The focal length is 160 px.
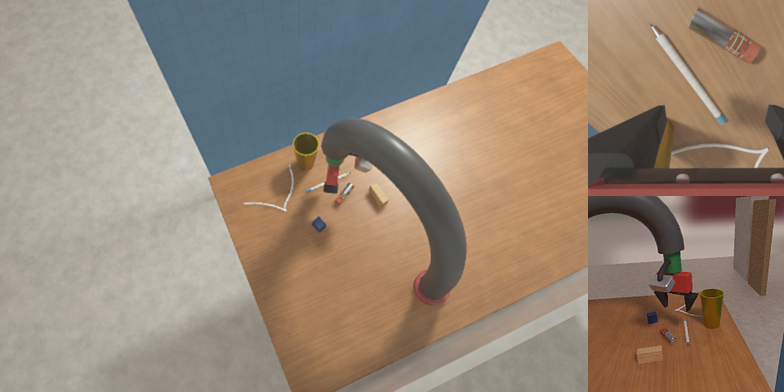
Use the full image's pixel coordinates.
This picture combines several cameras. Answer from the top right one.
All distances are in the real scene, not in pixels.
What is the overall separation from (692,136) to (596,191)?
0.18 metres

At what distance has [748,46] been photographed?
0.472ft

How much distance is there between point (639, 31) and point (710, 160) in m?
0.21

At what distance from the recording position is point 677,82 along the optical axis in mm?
193

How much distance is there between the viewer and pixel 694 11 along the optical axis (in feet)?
0.51

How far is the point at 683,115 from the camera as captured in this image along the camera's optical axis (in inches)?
8.47

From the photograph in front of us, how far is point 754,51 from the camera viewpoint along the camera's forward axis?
0.14 m

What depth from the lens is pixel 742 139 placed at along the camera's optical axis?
22.5 cm

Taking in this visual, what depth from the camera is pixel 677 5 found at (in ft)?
0.50

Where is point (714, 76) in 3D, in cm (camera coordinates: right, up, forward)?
(3.3, 2.5, 18.4)

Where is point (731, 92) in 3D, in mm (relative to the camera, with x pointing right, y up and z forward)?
(57, 6, 191)

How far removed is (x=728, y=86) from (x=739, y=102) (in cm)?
2.7

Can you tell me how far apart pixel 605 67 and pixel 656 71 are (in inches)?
2.31

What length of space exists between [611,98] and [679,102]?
0.09 meters

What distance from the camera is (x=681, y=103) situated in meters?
0.21

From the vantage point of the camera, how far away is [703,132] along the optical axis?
22.6cm

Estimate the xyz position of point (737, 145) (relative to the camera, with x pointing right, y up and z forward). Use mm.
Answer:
(76, -70, 231)
